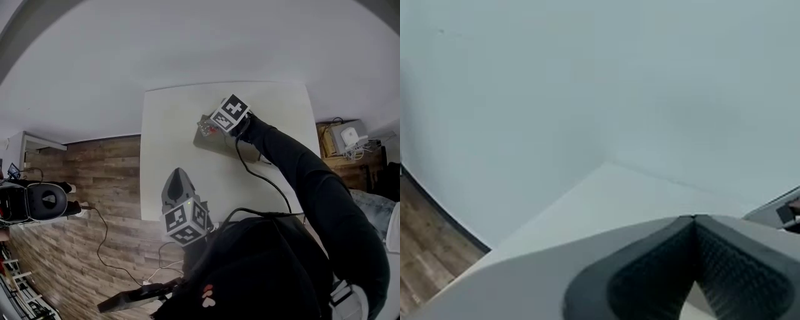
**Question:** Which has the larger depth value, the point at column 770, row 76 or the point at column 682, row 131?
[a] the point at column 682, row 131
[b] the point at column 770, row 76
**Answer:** [a]

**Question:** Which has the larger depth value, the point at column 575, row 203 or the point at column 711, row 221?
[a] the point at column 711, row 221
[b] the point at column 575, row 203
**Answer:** [b]

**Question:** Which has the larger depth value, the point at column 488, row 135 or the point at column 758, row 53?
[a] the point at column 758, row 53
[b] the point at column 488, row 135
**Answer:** [b]

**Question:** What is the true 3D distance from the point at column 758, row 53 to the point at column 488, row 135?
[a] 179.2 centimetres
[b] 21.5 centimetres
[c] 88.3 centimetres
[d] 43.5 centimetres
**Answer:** [c]

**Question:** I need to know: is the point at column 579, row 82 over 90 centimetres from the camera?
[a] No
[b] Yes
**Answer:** [a]

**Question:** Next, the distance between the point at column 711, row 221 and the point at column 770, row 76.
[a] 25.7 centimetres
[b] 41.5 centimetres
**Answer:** [b]

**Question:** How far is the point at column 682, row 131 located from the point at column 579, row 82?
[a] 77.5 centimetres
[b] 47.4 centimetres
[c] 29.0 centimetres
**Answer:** [c]

